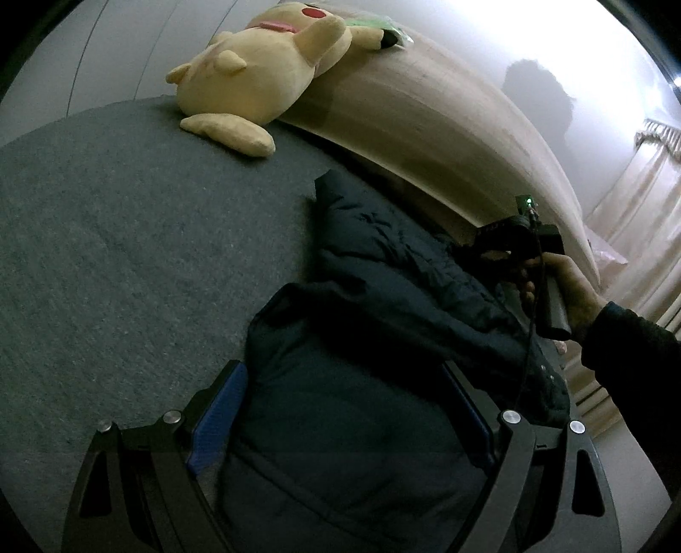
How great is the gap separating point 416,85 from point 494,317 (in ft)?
1.475

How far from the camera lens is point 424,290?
0.176 metres

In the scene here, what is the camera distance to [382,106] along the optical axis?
0.386 metres

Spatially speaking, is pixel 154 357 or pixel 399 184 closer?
pixel 154 357

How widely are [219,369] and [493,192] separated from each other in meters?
0.553

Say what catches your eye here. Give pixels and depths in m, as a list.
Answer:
- dark navy padded jacket [375,340]: 0.143 m
- yellow plush toy [256,81]: 0.212 m
- wooden headboard [426,128]: 0.399 m
- grey bed cover [128,255]: 0.104 m

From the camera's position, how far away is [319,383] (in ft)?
0.399

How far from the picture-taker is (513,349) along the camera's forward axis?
173mm

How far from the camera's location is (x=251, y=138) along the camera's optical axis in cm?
23.0

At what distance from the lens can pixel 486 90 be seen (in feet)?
1.448

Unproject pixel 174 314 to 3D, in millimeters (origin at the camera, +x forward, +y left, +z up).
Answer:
(104, 78, -12)

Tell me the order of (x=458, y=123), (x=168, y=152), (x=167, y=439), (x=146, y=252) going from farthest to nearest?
(x=458, y=123), (x=168, y=152), (x=146, y=252), (x=167, y=439)

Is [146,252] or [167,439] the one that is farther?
[146,252]

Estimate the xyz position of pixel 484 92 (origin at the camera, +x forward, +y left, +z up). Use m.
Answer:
(0.431, -0.352, 0.483)

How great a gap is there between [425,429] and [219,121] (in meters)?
0.332

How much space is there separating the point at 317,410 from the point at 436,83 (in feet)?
1.892

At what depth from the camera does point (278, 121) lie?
1.445 ft

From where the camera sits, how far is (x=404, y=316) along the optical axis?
14.4 centimetres
